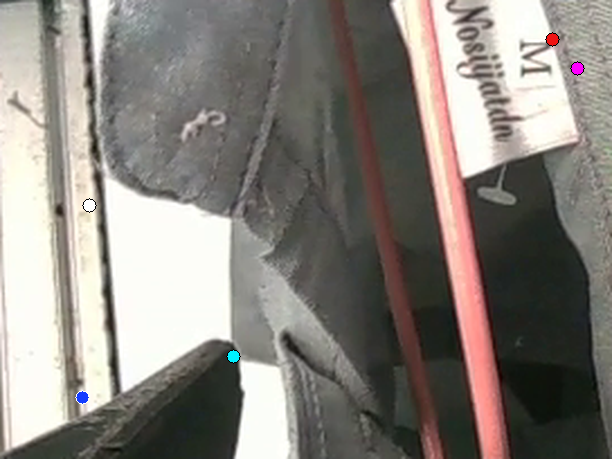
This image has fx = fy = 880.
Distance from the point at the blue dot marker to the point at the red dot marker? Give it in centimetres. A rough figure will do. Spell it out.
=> twenty-eight centimetres
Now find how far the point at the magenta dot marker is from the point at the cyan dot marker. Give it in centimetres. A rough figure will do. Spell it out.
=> seven centimetres
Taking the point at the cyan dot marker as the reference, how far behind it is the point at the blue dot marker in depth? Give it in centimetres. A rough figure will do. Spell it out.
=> twenty-two centimetres
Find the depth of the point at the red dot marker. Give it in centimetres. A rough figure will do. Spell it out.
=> thirteen centimetres
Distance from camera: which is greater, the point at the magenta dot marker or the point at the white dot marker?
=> the point at the white dot marker
